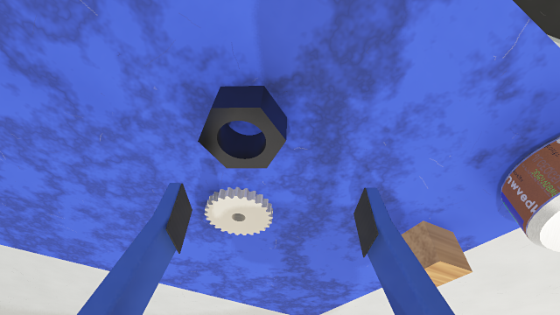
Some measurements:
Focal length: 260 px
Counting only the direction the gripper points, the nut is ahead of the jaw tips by 27 mm.
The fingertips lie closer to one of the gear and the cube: the gear.
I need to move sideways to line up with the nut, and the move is 21 mm left.
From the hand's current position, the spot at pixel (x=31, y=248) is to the left.
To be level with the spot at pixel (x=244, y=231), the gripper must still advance 24 mm.
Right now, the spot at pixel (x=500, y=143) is 133 mm from the gripper tips.
